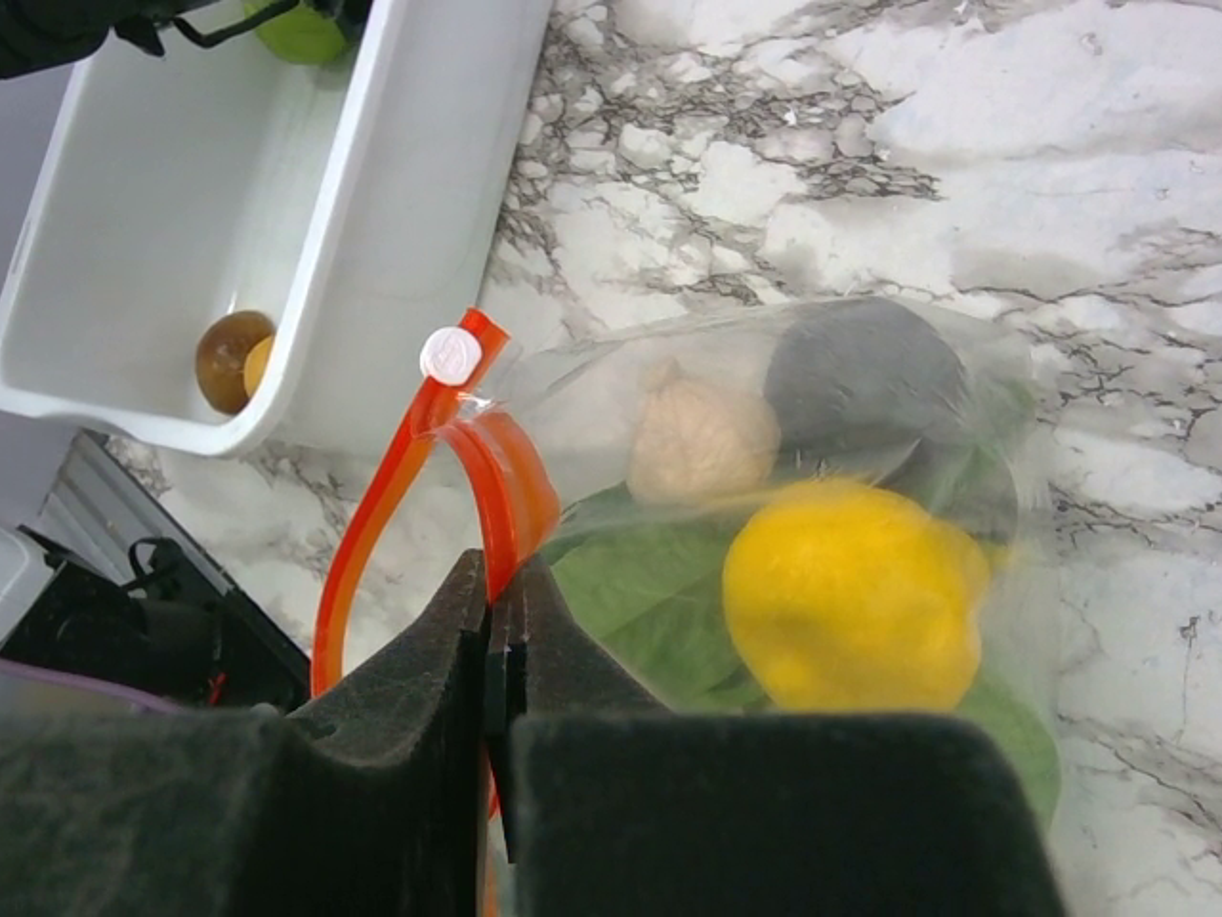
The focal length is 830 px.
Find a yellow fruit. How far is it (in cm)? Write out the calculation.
Location: (858, 577)
Endpoints: (724, 595), (982, 595)
Apparent size = 982 - 724 = 258 px
True size ≈ 7.0 cm
Depth = focal length * true size / apparent size = 830 * 7.0 / 258 = 22.5 cm
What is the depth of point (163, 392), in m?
0.609
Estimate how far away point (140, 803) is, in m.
0.032
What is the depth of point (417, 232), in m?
0.429
